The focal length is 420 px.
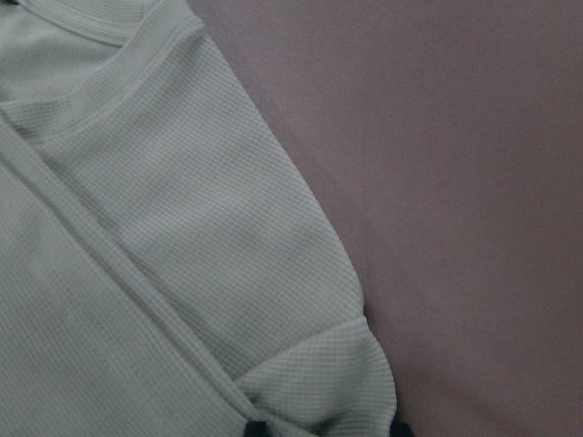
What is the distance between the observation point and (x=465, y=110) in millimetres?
173

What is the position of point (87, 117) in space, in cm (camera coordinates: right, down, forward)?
(-9.0, -4.4, 18.5)

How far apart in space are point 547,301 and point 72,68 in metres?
0.22

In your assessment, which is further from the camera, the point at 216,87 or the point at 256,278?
the point at 216,87

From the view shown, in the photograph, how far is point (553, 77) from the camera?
0.572ft

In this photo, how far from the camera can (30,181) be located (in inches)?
7.13

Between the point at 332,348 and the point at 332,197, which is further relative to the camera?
the point at 332,197

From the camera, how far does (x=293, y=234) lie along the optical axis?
168 millimetres

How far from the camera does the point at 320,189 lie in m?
0.17

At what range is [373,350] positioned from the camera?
0.494 feet

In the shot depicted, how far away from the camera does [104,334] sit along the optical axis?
162 mm

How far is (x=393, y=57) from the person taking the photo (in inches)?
7.16

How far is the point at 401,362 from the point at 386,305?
0.02m

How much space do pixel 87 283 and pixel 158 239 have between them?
3.3 cm

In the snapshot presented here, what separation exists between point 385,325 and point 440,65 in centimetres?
11.0

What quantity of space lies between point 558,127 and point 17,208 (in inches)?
8.93

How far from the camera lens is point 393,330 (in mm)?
155

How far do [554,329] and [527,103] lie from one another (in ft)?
0.29

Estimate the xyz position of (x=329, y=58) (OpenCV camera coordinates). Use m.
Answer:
(0.016, -0.070, 0.185)

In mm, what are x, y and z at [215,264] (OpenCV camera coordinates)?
(-31, 19, 168)
